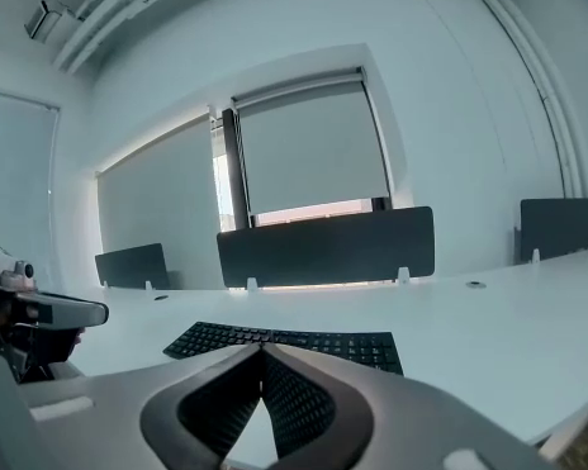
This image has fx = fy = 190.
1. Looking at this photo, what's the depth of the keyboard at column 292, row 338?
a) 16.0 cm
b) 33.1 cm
b
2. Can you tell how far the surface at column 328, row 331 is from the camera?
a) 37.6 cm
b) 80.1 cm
a
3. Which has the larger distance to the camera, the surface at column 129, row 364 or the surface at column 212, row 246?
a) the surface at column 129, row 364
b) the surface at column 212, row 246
b
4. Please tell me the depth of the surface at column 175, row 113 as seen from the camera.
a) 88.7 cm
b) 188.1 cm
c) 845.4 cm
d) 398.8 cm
a
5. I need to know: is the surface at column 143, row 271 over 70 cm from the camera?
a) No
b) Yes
b
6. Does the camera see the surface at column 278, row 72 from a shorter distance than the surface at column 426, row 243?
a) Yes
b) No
b
